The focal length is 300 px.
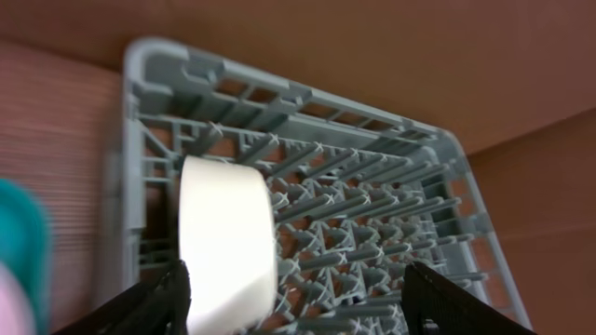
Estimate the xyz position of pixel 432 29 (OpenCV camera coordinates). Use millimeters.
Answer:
(134, -134, 293)

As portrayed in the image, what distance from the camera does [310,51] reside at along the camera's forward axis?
0.30 m

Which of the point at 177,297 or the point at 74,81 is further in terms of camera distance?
the point at 74,81

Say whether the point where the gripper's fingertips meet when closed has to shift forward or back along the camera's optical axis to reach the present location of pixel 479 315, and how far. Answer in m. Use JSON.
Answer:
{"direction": "back", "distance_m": 0.034}

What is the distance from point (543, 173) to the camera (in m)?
0.56

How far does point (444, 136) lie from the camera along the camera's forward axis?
0.48 meters

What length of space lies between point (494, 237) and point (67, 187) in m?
0.52

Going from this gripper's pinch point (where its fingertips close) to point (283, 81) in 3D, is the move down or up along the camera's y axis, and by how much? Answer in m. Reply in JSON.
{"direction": "up", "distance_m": 0.114}

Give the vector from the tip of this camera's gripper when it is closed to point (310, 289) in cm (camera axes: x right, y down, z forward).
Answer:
(1.6, 9.3, 21.6)

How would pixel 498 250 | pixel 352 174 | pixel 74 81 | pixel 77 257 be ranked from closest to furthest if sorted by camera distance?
pixel 77 257
pixel 74 81
pixel 352 174
pixel 498 250

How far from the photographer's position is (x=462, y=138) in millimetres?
554

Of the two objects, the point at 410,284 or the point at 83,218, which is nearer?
the point at 410,284

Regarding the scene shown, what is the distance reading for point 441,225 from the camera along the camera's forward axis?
491 millimetres

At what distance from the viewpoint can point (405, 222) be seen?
44.8cm

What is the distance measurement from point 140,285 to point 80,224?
0.20 metres

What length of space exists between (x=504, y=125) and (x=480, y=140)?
5.8 centimetres

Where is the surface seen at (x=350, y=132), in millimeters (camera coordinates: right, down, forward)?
(71, -43, 389)

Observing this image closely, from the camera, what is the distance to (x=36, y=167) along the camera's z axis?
226mm

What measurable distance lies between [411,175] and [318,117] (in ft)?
0.73

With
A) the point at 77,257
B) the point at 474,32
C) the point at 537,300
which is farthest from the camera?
the point at 537,300

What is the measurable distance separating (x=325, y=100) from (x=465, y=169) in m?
0.29

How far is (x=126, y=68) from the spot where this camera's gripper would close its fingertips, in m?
0.17

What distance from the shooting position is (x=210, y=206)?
16.5cm

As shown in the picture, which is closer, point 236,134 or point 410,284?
point 410,284

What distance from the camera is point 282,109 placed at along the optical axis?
1.034 ft

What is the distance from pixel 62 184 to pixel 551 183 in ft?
2.39

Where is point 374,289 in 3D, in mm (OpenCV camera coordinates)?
(96, 150, 363)
